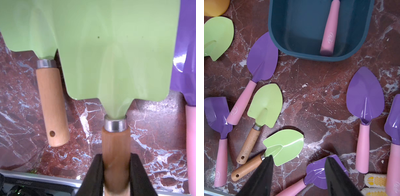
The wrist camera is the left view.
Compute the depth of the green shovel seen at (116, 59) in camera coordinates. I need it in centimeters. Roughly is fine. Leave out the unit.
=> 7
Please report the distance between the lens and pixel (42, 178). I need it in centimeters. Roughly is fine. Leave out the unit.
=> 23
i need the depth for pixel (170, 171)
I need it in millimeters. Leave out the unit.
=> 147
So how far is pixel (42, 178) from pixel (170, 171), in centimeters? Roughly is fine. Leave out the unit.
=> 23
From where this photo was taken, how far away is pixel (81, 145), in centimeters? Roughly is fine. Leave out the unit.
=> 17
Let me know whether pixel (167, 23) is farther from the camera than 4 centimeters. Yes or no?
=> Yes
